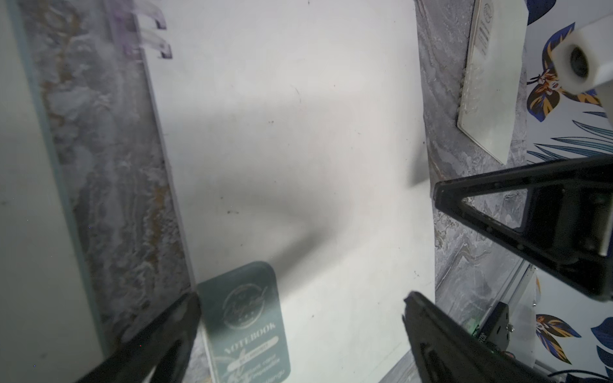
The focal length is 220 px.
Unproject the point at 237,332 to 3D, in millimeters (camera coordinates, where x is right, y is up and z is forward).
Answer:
(-34, -65, 111)

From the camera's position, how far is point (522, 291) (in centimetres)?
40.9

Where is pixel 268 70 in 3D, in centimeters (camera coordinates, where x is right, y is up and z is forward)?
(-1.9, 5.5, 10.4)

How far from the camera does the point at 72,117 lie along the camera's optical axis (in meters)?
0.070

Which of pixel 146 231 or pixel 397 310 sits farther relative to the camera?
pixel 397 310

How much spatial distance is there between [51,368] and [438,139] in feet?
0.867

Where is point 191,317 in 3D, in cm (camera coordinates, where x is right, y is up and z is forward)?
(-4.6, -4.7, 8.9)

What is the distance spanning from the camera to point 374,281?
165mm

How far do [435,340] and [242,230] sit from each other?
0.088 meters

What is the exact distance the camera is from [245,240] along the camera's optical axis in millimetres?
108

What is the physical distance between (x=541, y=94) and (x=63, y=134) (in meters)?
0.614

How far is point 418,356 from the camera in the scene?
9.2cm

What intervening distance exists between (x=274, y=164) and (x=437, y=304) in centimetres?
22.8

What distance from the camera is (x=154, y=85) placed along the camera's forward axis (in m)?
0.081

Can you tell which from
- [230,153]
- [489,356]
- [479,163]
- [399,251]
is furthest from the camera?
[479,163]

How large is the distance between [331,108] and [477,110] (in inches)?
8.14

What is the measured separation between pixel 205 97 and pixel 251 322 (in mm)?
104

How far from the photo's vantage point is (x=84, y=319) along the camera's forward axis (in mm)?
77

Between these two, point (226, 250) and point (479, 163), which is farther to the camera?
point (479, 163)

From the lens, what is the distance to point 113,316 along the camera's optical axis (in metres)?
0.082

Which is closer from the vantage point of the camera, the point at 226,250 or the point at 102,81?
the point at 102,81

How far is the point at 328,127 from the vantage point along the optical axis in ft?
0.416

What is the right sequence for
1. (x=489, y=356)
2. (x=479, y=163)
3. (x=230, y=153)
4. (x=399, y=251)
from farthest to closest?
(x=479, y=163) → (x=399, y=251) → (x=230, y=153) → (x=489, y=356)
